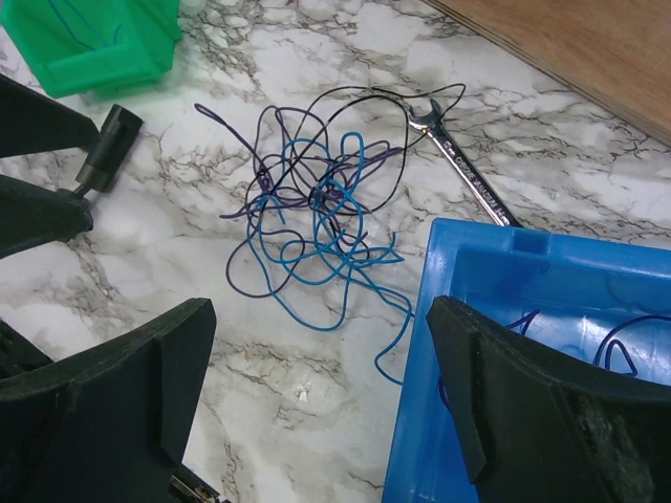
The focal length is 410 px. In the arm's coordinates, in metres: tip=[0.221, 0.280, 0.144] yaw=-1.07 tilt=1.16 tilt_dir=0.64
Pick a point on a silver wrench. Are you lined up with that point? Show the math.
Silver wrench: pixel (468, 174)
Where the gripper would land if it went straight down: (390, 332)
Offset right in the picture ~ 0.059 m
Offset up in the picture ~ 0.101 m
Picture right, in the arm's axes = (cos(yaw), sin(yaw)) = (cos(-1.07), sin(-1.07)) = (0.480, -0.877)
Picture up, in the arm's axes = (-sin(yaw), cos(yaw)) = (0.877, 0.480)
Move = offset right * picture right + offset up * picture up = 0.059 * (0.480, -0.877) + 0.101 * (0.877, 0.480) = (0.117, -0.003) m
Goal = tip + move = (0.221, 0.280) + (0.117, -0.003) = (0.338, 0.277) m
Distance to move = sqrt(0.117**2 + (-0.003)**2) = 0.117 m
Lined up (within 0.02 m)? 0.117 >= 0.02, so no
